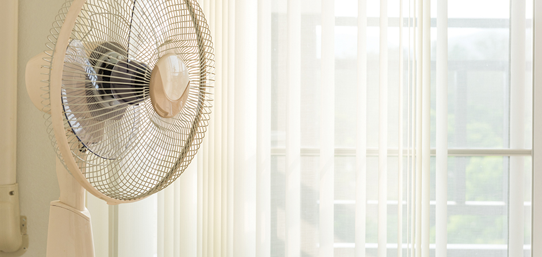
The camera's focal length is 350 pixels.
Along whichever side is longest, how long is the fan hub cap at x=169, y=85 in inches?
4.8

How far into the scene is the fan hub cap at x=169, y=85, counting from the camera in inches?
26.4

